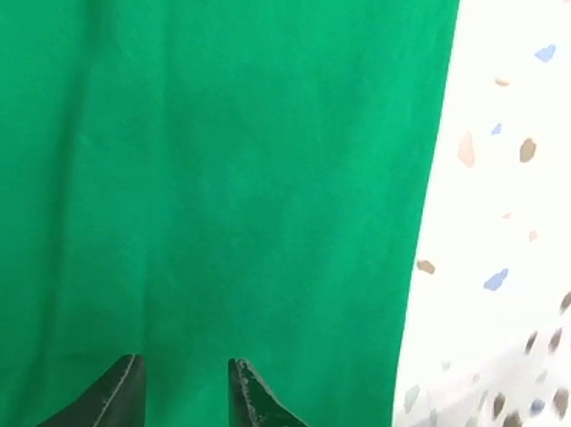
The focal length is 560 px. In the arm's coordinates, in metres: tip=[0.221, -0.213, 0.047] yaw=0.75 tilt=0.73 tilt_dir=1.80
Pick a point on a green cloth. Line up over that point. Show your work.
Green cloth: at (74, 148)
Spot straight below the gripper: (151, 335)
Gap right in the picture ~ -0.020 m
Gap up in the picture ~ 0.056 m
Picture right, in the arm's axes = (cos(yaw), sin(yaw)) = (cos(0.75), sin(0.75)) = (0.732, 0.682)
Picture up, in the arm's axes = (-sin(yaw), cos(yaw)) = (-0.682, 0.732)
Move = gap right * picture right + gap up * picture up = -0.020 * (0.732, 0.682) + 0.056 * (-0.682, 0.732) = (-0.053, 0.027) m
Target = tip + move = (0.221, -0.213) + (-0.053, 0.027) = (0.168, -0.186) m
Length of the move = sqrt((-0.053)**2 + 0.027**2) = 0.059 m
Lined up already (within 0.02 m)? 0.059 >= 0.02, so no
